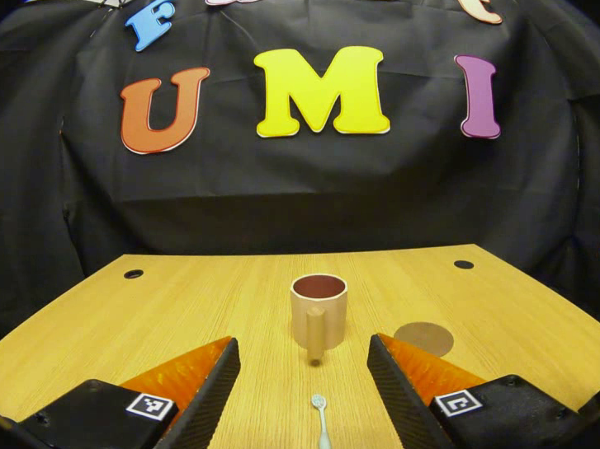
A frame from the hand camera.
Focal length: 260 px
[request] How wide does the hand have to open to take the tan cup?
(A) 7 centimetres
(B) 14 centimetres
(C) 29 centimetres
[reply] A
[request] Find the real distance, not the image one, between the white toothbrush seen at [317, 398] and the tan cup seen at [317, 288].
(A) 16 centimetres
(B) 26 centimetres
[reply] A
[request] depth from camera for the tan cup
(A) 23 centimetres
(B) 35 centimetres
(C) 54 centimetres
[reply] B
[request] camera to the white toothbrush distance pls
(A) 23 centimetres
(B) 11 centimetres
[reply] A
